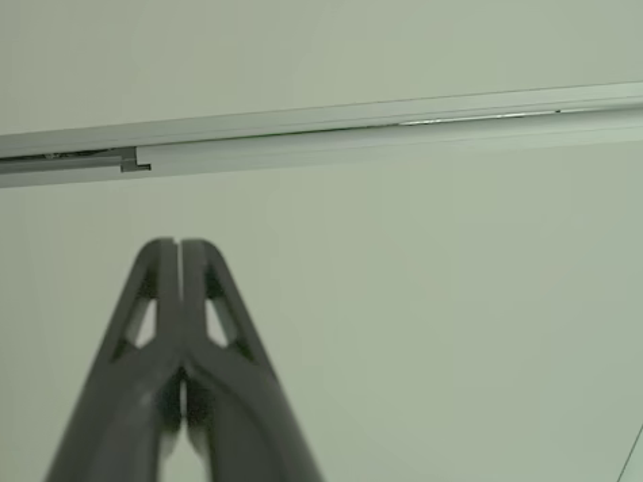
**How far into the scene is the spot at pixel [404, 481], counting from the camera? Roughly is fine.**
~115 cm

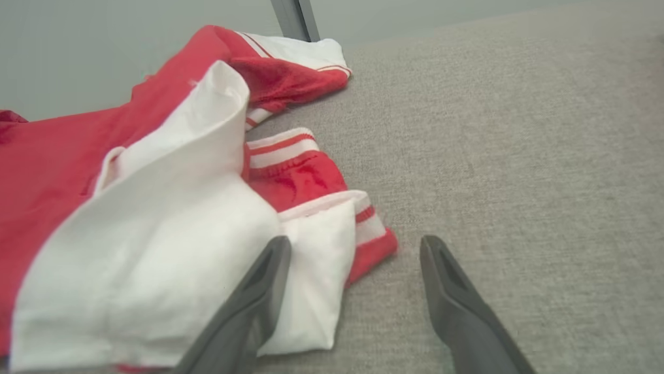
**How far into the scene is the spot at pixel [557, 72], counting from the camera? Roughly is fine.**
~18 cm

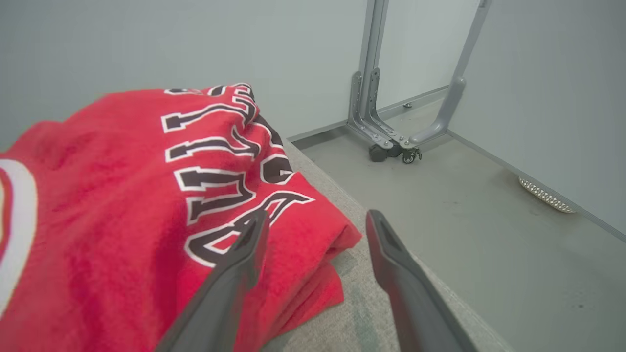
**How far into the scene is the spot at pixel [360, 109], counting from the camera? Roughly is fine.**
~86 cm

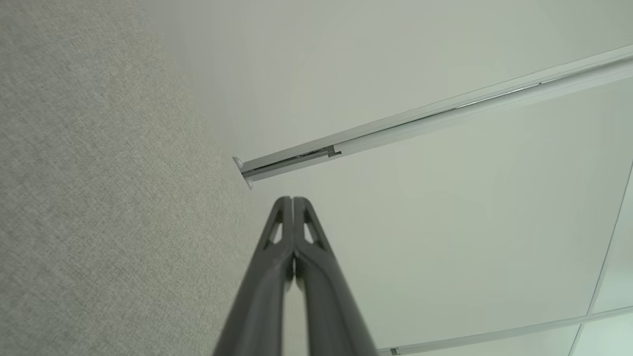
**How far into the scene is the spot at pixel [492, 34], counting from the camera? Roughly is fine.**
~64 cm

